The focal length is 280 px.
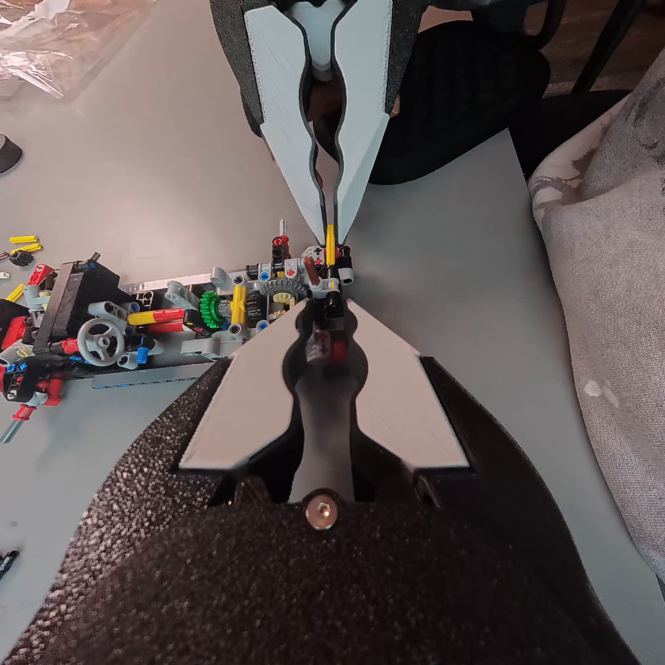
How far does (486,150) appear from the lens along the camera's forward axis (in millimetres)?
214

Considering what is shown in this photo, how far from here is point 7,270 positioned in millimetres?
232

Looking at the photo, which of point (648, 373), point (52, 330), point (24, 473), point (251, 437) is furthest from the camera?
point (24, 473)

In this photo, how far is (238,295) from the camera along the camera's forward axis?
0.527ft

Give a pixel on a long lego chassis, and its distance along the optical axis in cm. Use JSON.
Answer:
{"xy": [215, 309], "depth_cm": 16.0}

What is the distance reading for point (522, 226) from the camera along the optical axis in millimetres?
187

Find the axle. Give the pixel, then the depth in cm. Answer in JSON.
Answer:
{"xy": [330, 241], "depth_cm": 15.3}

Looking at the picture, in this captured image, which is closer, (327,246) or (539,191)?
(327,246)

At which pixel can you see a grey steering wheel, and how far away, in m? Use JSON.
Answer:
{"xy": [102, 342], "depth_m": 0.142}

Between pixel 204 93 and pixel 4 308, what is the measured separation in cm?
26.9

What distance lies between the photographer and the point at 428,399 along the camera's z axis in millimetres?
80

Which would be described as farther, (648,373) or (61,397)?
(61,397)

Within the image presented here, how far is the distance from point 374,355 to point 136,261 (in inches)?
8.50

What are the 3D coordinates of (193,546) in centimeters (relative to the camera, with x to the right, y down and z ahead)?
(-2.3, 3.6, 4.7)

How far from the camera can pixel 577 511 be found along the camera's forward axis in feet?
0.423

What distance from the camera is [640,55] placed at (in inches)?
45.94

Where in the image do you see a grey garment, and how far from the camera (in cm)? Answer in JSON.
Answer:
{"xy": [611, 287], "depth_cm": 13.2}

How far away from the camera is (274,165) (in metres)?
0.238

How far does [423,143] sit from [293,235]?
114 mm

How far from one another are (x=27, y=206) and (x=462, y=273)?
38.3 cm

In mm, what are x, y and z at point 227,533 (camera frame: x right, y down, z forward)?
(-18, 35, 49)
